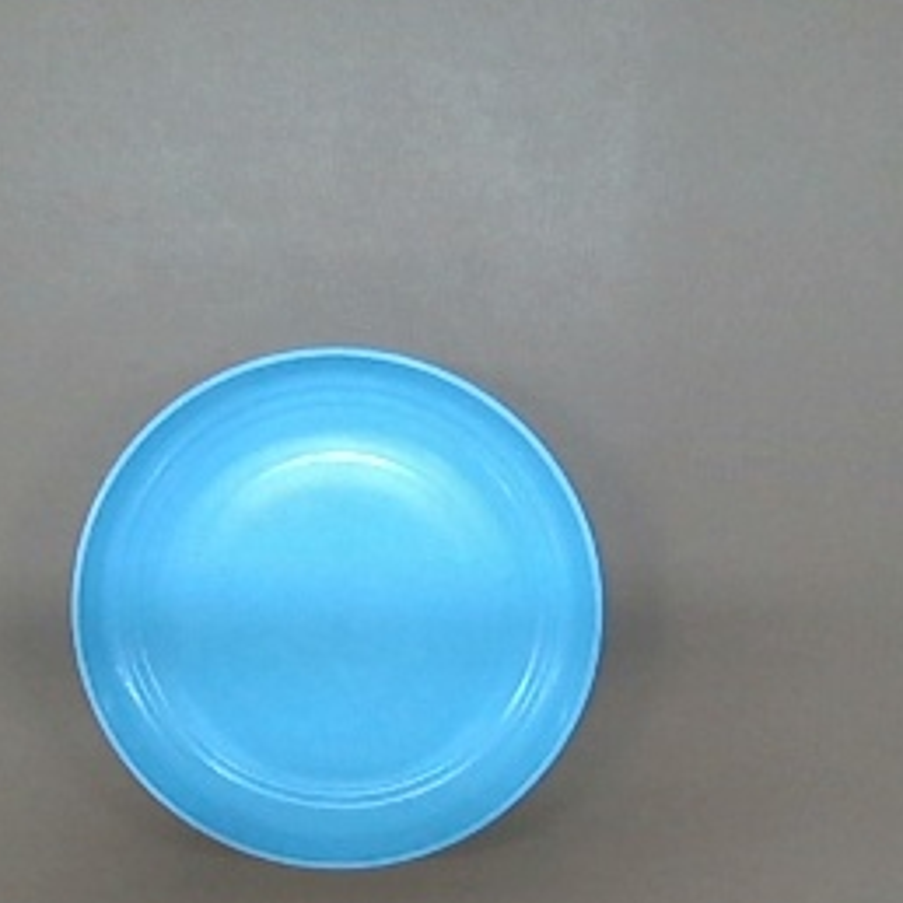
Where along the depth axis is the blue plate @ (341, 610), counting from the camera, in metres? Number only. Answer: 0.524
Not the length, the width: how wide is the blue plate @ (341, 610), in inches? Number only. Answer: 7.9
